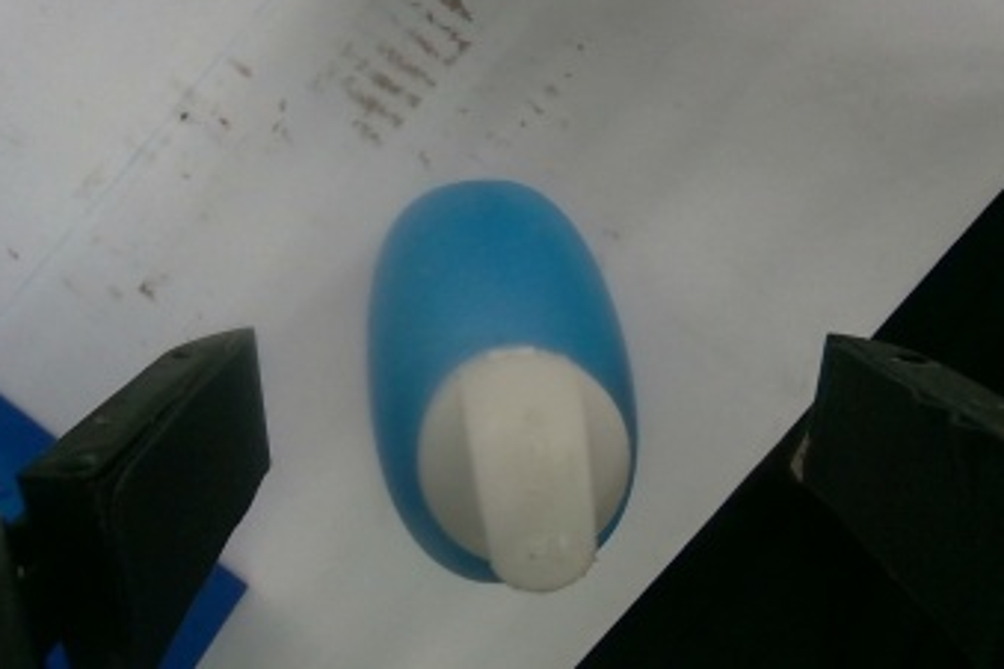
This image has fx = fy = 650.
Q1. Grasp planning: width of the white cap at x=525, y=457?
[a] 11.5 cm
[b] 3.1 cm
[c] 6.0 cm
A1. [b]

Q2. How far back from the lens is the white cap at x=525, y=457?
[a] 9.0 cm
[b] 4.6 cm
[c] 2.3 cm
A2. [a]

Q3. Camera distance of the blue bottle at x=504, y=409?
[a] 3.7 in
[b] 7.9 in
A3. [a]

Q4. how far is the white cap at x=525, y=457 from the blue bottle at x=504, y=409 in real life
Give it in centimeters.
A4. 0.8 cm

